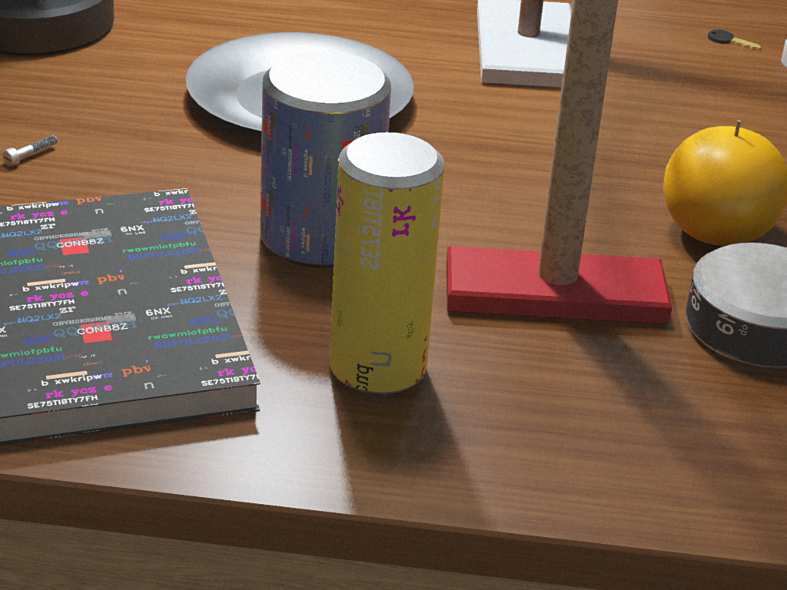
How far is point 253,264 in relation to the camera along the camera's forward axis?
3.169ft

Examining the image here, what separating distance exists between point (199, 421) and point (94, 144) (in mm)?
304

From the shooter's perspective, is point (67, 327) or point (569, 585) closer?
point (569, 585)

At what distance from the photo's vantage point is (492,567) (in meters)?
0.794

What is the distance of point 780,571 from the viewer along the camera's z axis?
776mm

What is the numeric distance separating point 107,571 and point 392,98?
1005mm

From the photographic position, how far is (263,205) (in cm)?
96.5

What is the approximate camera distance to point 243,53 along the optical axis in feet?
3.857

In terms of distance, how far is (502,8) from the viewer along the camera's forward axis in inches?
49.66

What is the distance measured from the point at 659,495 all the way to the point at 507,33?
509 mm

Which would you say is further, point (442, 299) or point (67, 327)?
point (442, 299)

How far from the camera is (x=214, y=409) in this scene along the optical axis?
0.844m

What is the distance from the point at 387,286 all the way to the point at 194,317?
12.3 cm

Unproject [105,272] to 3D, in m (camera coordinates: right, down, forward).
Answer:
(-0.162, -0.013, 0.918)

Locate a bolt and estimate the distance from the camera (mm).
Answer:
(15, 155), 1039 mm

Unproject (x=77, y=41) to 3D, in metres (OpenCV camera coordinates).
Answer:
(-0.230, -0.185, 1.184)

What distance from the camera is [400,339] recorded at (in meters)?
0.845

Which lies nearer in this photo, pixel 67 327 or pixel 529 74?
pixel 67 327
